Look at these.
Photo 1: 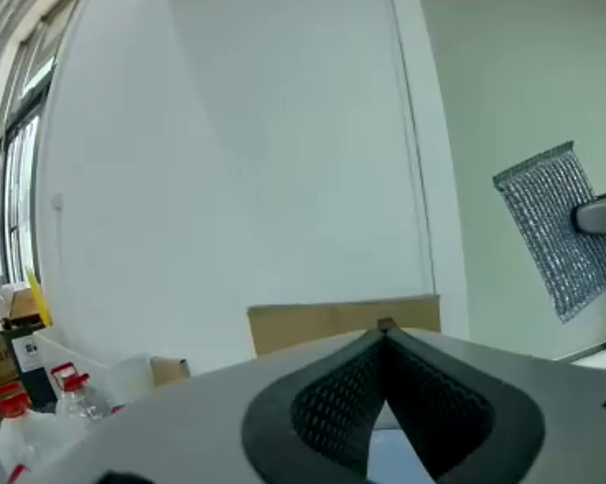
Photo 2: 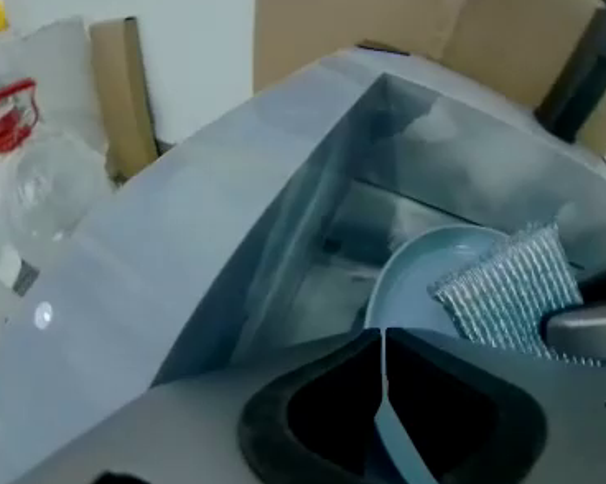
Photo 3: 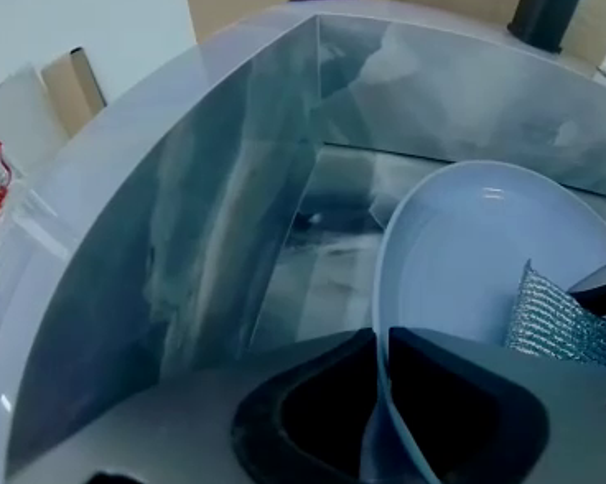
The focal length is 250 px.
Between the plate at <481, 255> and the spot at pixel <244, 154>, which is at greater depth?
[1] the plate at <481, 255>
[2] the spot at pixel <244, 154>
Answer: 1
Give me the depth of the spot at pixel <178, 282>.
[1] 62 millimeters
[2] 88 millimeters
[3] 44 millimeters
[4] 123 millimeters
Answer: 2
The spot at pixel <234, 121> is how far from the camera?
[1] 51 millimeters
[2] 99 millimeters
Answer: 2
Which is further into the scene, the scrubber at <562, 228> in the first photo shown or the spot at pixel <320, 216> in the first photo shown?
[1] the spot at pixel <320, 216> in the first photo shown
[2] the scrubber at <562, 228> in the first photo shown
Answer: 1
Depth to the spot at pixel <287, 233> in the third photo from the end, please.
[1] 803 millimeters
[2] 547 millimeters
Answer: 1
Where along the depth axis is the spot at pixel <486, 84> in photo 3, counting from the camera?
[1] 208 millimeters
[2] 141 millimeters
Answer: 2
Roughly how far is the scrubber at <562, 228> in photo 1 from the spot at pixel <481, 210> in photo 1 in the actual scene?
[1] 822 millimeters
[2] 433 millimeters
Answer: 1
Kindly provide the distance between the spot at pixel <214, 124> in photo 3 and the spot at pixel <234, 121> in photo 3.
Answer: 14 millimeters
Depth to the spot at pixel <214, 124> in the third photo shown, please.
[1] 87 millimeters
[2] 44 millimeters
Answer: 1
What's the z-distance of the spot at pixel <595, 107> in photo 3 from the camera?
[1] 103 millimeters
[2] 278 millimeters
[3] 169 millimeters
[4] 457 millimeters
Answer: 1
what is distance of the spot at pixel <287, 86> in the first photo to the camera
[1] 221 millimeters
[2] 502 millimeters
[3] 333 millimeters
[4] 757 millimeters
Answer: 4
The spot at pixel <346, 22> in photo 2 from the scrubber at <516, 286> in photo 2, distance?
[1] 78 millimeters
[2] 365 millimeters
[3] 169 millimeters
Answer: 2
